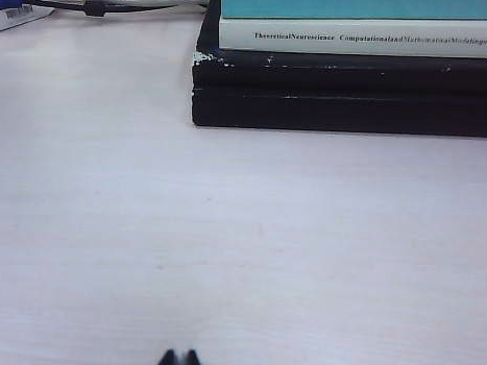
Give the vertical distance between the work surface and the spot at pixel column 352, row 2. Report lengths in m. 0.082
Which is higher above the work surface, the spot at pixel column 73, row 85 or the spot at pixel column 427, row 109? spot at pixel column 427, row 109
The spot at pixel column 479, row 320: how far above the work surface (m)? 0.000
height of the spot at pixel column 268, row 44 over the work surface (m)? 0.054
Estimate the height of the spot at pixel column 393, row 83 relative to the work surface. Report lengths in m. 0.035
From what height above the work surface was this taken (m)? 0.201
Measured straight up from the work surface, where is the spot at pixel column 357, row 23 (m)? 0.069
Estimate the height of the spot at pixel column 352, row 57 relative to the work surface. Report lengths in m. 0.048
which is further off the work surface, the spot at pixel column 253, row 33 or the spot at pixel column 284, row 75 spot at pixel column 253, row 33
